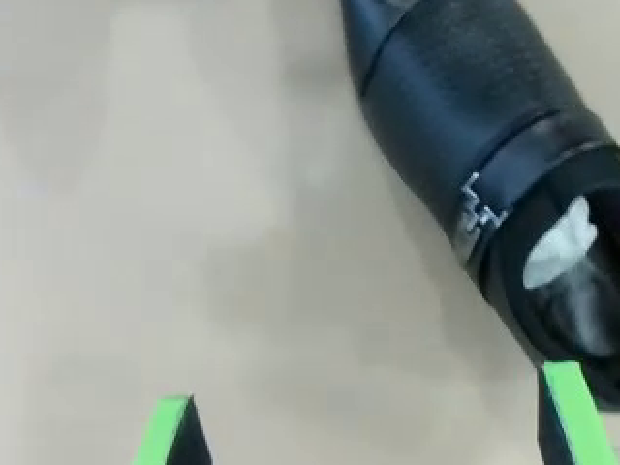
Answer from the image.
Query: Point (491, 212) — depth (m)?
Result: 0.278 meters
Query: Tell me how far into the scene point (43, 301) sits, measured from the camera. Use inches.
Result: 14.5 inches
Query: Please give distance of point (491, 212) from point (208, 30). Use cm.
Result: 17.0 centimeters
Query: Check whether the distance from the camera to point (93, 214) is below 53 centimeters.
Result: Yes
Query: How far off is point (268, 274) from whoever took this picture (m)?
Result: 0.362 meters
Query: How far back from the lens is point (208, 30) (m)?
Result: 0.344 meters
